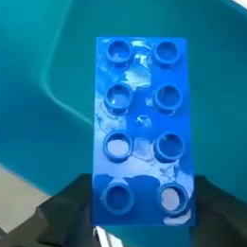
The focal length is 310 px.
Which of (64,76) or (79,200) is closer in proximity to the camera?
(79,200)

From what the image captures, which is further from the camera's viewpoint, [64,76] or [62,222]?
[64,76]

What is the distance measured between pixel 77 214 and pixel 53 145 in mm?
120

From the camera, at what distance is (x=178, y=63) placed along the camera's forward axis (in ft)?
0.351

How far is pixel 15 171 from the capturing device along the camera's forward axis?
0.167 meters

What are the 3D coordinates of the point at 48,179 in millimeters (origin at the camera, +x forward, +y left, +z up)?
(171, 42, -32)

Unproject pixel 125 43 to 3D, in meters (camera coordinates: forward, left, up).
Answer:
(0.107, -0.001, 0.028)

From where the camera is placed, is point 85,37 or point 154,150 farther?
point 85,37

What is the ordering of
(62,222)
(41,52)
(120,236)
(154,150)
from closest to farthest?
(62,222) → (154,150) → (120,236) → (41,52)

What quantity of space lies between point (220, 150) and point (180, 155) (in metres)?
0.114

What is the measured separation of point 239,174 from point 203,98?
0.060m

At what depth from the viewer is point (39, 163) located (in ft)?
0.573

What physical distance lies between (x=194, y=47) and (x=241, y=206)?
11.4 centimetres

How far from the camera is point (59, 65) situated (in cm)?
20.3

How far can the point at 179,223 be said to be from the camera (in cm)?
9.1

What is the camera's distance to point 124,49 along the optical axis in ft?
0.355

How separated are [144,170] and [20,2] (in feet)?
0.330

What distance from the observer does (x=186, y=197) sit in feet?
0.302

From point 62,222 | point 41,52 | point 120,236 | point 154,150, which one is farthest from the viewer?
point 41,52

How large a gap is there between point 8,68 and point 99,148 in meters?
0.095

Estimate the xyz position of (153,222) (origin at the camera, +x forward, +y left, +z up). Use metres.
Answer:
(0.091, -0.009, -0.029)

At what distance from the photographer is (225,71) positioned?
0.175 m

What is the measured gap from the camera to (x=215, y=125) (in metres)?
0.192
